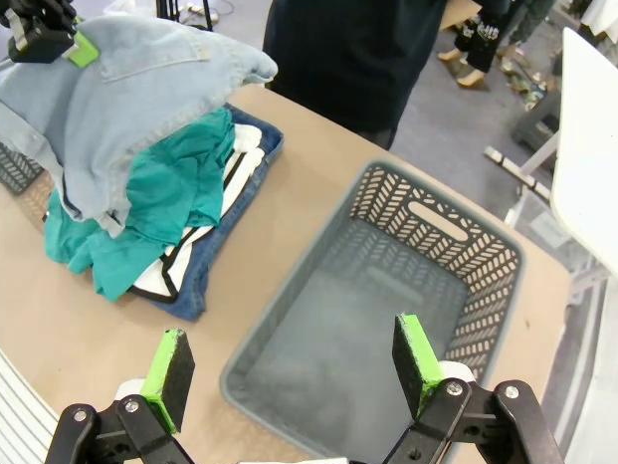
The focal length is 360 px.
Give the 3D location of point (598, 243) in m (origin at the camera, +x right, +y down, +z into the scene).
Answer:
(0.587, 0.019, 0.565)

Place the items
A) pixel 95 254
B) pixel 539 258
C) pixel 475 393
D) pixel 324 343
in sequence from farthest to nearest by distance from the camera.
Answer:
pixel 539 258
pixel 324 343
pixel 95 254
pixel 475 393

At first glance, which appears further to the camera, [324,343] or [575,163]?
[575,163]

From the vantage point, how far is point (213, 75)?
0.956 ft

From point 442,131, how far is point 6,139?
6.254ft

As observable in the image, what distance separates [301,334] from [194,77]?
0.998ft

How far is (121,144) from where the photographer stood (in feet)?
0.91

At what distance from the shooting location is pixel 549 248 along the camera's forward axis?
62.23 inches

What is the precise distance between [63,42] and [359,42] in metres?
0.48

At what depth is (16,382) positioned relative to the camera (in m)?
0.34

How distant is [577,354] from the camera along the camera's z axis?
135.2 cm

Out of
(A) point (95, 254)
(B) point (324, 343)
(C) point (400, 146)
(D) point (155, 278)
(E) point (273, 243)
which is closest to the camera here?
(A) point (95, 254)

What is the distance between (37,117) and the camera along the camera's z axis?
243 millimetres

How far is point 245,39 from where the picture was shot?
1.97 metres

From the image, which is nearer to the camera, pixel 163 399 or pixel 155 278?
pixel 163 399

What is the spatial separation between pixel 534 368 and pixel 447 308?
0.585ft

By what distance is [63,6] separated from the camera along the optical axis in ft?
0.61

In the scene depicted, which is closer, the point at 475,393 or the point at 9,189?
the point at 475,393

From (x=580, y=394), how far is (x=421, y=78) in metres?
1.96

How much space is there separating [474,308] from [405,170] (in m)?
0.20

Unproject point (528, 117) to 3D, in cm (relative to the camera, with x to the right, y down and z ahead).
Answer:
(128.4, -67.3, 177.1)

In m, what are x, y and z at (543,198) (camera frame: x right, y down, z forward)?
(1.308, -0.193, 1.717)

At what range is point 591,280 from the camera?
0.73 m
